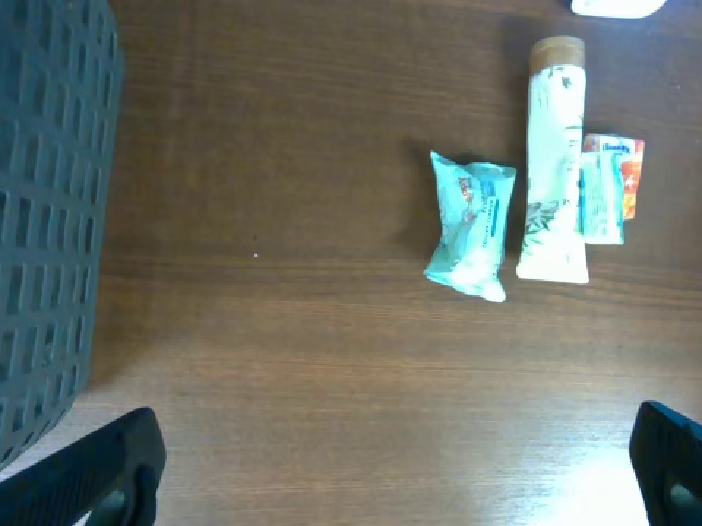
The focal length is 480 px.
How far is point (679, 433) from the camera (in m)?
0.080
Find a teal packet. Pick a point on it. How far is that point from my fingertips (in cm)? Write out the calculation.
Where the fingertips would meet: pixel (396, 431), depth: about 9.5 cm
Teal packet: pixel (476, 184), depth: about 38.9 cm
Forward = object depth - fingertip depth = 38.9 - 9.5 = 29.4 cm
Right of the fingertips: about 6.2 cm
Down from the fingertips: about -9.8 cm
Distance = sqrt(forward^2 + right^2 + down^2) = sqrt(29.4^2 + 6.2^2 + (-9.8)^2) = 31.6 cm
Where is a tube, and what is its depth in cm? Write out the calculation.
Pixel: (553, 262)
Opposite edges: (552, 38), (552, 279)
Apparent span = 279 - 38 = 241 px
Physical span: about 21.0 cm
Distance = focal length * physical span / apparent span = 480 * 21.0 / 241 = 41.8 cm
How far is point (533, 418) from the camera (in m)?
0.439
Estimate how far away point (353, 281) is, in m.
0.420
